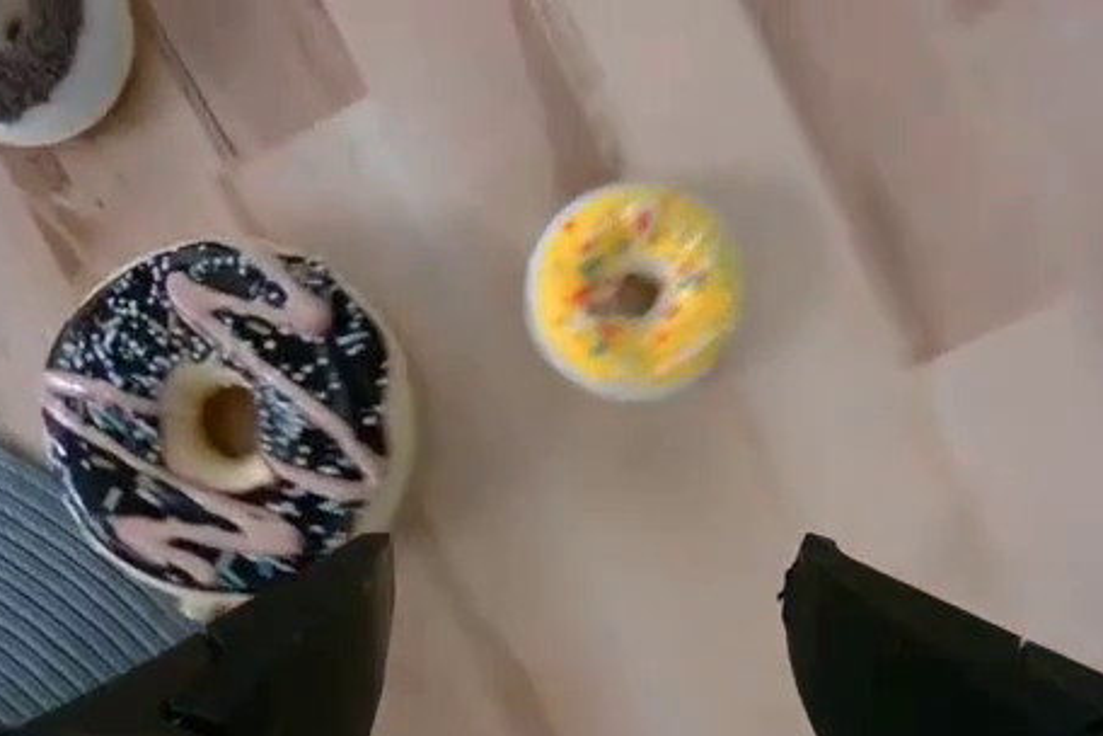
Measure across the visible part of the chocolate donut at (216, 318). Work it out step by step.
Physical size ≈ 7.6 cm
Opposite edges: (68, 491), (386, 332)
Apparent size = √((386 - 68)² + (491 - 332)²) = 356 px
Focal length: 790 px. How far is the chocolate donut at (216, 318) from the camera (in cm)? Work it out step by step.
Depth = focal length · physical size / apparent size = 790 · 7.6 / 356 = 16.9 cm
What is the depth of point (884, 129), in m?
0.187
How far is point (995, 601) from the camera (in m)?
0.199
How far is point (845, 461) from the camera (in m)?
0.195
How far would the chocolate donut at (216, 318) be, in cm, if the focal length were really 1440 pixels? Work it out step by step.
Depth = focal length · physical size / apparent size = 1440 · 7.6 / 356 = 30.7 cm
